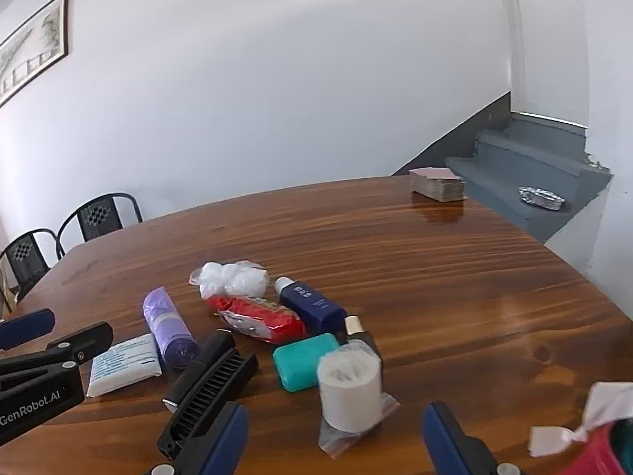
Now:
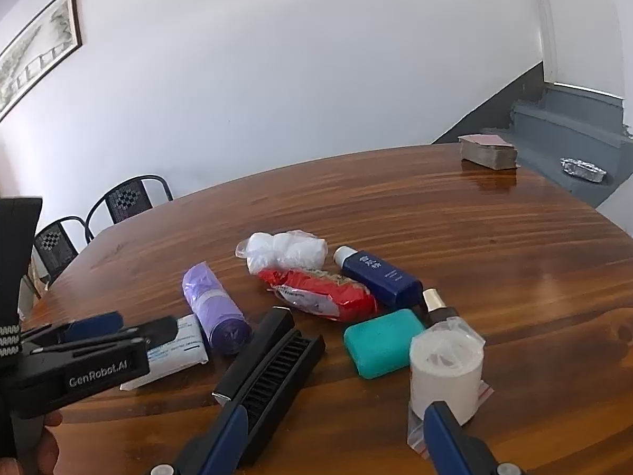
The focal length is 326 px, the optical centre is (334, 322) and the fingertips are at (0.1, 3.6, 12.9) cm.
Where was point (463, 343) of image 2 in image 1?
[361, 361]
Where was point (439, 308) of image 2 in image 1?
[357, 332]
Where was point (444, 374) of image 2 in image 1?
[342, 386]
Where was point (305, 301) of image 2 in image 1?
[244, 325]
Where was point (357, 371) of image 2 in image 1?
[282, 385]
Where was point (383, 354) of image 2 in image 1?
[305, 371]
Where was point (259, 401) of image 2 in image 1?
[199, 407]
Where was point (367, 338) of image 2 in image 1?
[292, 357]
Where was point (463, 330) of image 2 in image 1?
[363, 351]
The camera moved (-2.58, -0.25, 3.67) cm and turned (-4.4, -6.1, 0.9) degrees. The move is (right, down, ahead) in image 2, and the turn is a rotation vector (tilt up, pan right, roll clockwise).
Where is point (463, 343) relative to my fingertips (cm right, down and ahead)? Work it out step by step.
Same point in image 1: (361, 361)
Lens distortion: too large to triangulate
Estimated depth ≈ 14.8 cm
Right of the camera ≈ 6.2 cm
Down from the camera ≈ 1.0 cm
From the fingertips = (right, down, depth) - fingertips = (6.2, 1.0, 14.8) - (0.1, 3.6, 12.9) = (6.1, -2.6, 1.9) cm
Between the fingers? no
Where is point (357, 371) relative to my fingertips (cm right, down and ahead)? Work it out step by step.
Same point in image 1: (282, 385)
Lens distortion: small
With the camera's turn undone = (282, 385) rotated by (4.4, 6.1, -0.9) degrees = (318, 359)
Disparity in x = 318 - 357 = -39 px
Pixels from centre = 318 - 334 = -16 px
Depth = (focal length * move right - pixels from centre * move ahead) / disparity = (326 * (-2.58) - (-16) * 3.67) / (-39) = (-841.08 - (-58.72)) / (-39) = -782.36 / (-39) = 20.1 cm
Right of the camera = (x - centre x) * depth / focal length = (357 - 334) * 20.1 / 326 = 1.4 cm
Down from the camera = (y - centre y) * depth / focal length = (371 - 322) * 20.1 / 326 = 3.0 cm
From the fingertips = (right, down, depth) - fingertips = (1.4, 3.0, 20.1) - (0.1, 3.6, 12.9) = (1.3, -0.6, 7.2) cm
Between the fingers? no
